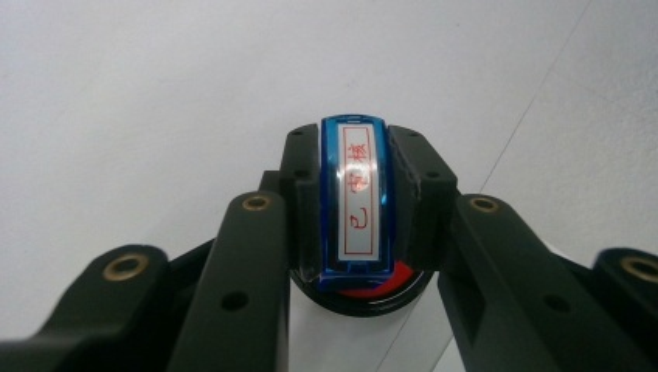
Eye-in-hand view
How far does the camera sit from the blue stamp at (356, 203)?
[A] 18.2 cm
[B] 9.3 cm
[B]
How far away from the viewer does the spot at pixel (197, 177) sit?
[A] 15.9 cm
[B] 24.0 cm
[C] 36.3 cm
[A]
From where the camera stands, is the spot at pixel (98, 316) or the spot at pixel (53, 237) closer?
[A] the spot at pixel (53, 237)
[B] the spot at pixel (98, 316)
[B]
